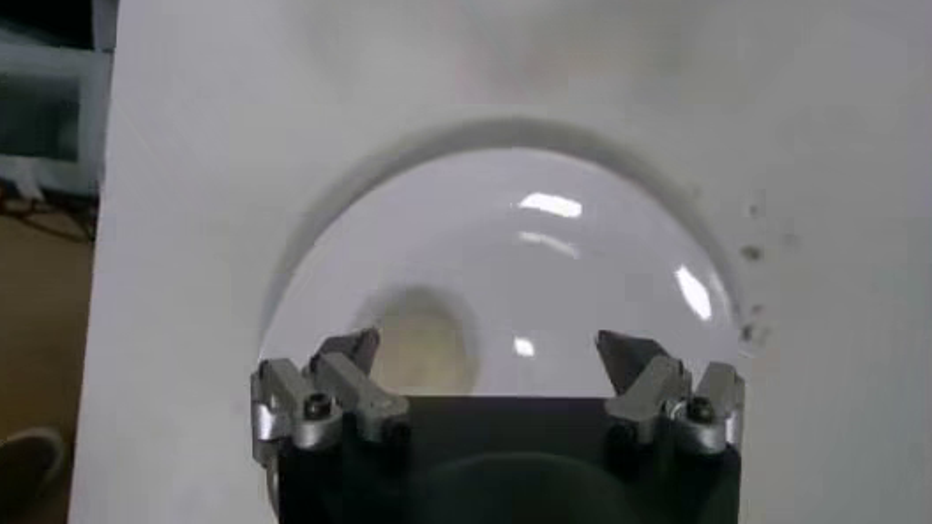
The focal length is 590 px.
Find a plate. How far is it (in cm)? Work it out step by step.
Pixel: (595, 260)
Edges: (294, 268), (716, 274)
Span in the image = sqrt((716 - 294)^2 + (274 - 268)^2) = 422 px
True span ≈ 26.9 cm
Distance from the camera = focal length * true span / span in the image = 590 * 26.9 / 422 = 37.6 cm
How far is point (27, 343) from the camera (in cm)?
106.6
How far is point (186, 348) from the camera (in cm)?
37.0
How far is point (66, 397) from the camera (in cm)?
107.4
